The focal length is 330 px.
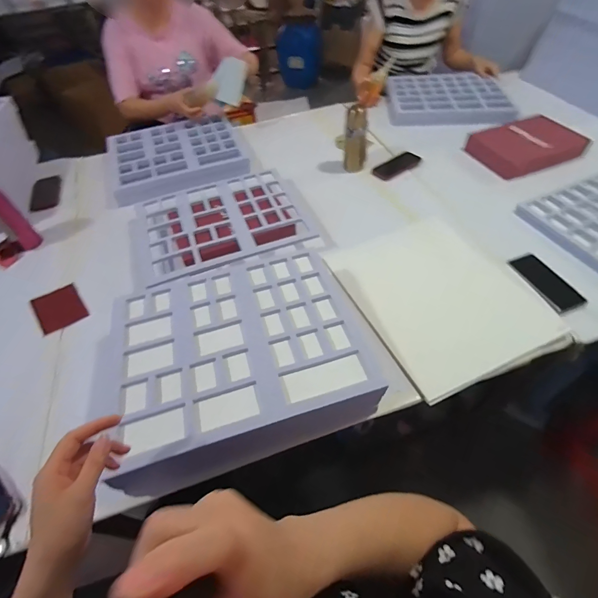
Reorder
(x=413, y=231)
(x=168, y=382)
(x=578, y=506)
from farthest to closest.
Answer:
(x=578, y=506) > (x=413, y=231) > (x=168, y=382)

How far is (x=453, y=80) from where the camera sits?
1413 millimetres

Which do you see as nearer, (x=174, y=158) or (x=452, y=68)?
(x=174, y=158)

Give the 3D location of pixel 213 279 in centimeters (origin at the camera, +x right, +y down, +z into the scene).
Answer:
(-17.9, -4.1, 70.1)

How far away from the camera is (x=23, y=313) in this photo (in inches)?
37.35

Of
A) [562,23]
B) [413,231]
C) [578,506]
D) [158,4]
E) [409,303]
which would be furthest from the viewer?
[562,23]

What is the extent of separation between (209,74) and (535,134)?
4.207ft

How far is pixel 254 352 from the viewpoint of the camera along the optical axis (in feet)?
1.87

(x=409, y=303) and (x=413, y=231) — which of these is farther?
(x=413, y=231)

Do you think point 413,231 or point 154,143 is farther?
point 154,143

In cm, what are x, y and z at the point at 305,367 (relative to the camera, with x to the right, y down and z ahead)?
(1.1, 11.2, 55.0)

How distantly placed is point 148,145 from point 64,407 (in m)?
0.93

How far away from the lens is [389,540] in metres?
0.30

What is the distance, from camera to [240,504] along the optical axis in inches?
8.53

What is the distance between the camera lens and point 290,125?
129.0 centimetres

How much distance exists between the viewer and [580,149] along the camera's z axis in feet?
3.36

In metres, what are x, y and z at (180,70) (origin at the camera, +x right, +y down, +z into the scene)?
(-0.471, -0.912, 1.329)

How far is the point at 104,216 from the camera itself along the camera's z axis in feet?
3.42

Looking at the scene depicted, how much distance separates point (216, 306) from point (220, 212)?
1.221ft

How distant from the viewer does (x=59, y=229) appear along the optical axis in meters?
1.01

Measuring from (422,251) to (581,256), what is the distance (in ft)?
1.21

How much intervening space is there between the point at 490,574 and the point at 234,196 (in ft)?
3.06

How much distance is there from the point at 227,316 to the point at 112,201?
0.72 meters
